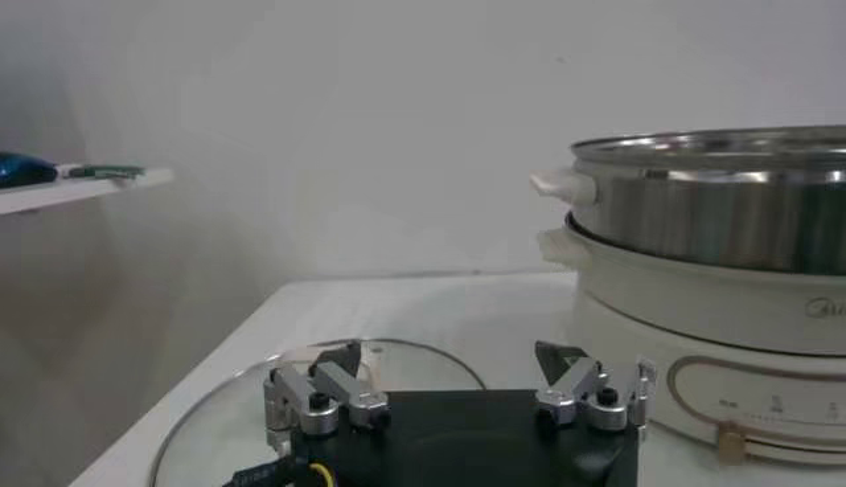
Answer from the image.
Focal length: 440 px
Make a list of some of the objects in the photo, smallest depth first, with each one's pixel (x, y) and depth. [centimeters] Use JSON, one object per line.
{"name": "stainless steel steamer pot", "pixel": [754, 199], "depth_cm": 26.4}
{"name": "white electric cooker", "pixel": [715, 258], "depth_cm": 28.3}
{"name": "blue object", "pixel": [16, 170], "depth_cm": 45.7}

